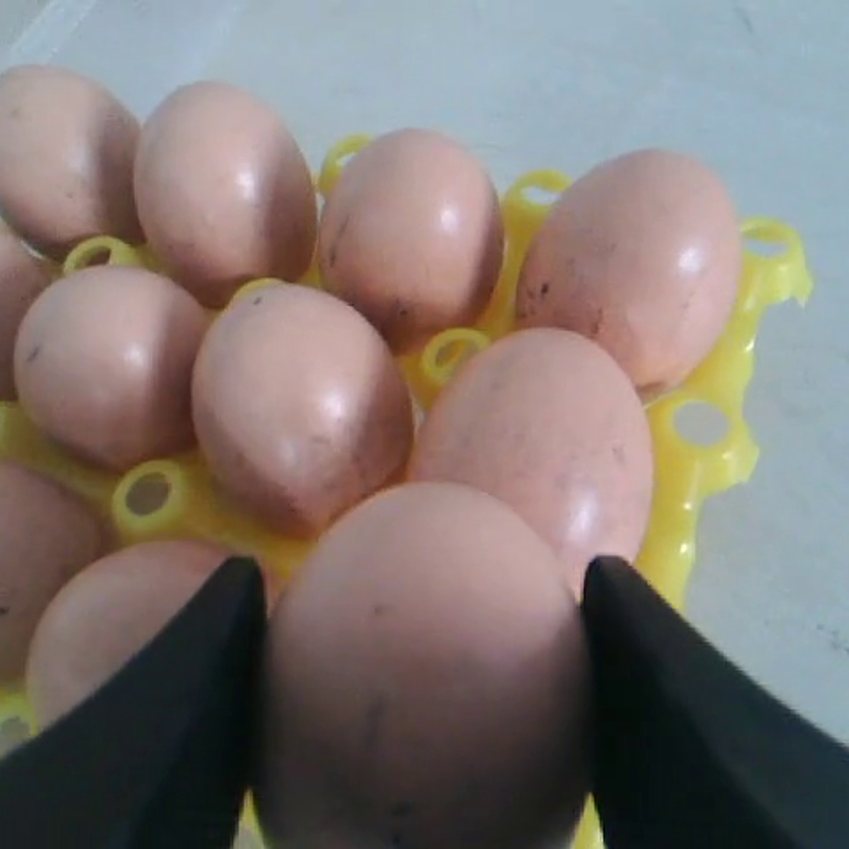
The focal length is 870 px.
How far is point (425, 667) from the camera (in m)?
0.085
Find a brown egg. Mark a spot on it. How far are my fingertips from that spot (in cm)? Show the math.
Where the fingertips would meet: pixel (424, 619), depth ≈ 12.0 cm
Brown egg: pixel (425, 688), depth ≈ 8.4 cm
Ahead = object depth - fingertip depth = 8.4 - 12.0 = -3.6 cm
Right of the fingertips ≈ 0.0 cm
Down from the fingertips ≈ -0.3 cm
Distance = √(ahead² + right² + down²) = √((-3.6)² + 0.0² + (-0.3)²) = 3.6 cm
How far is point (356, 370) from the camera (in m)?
0.159
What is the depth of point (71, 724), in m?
0.079
